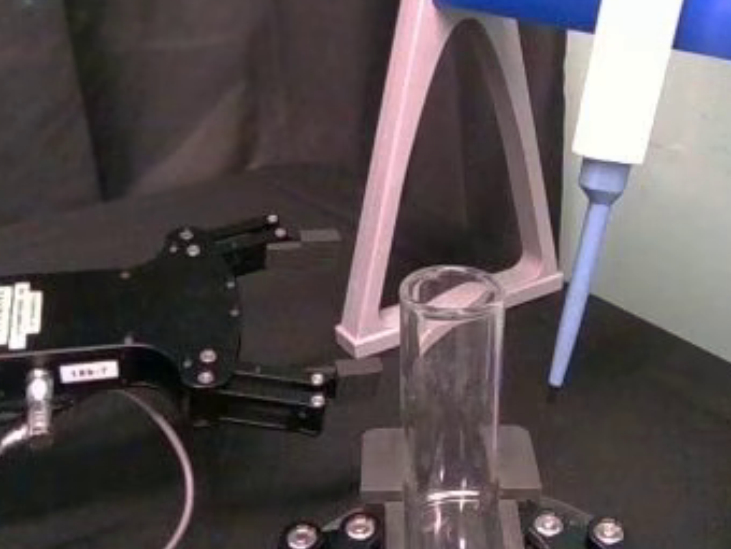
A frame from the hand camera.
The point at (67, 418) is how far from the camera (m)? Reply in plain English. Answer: Looking through the camera, the point at (67, 418) is about 0.472 m away.
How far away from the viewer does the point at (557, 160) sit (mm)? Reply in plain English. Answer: The camera sees the point at (557, 160) at a depth of 983 mm.
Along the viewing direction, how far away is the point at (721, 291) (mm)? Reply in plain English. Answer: Relative to the camera, the point at (721, 291) sits at a depth of 843 mm.
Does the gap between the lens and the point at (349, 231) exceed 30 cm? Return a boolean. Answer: True
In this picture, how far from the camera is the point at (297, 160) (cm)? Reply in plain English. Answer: The estimated depth of the point at (297, 160) from the camera is 85.7 cm.
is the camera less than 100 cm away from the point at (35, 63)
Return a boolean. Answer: True
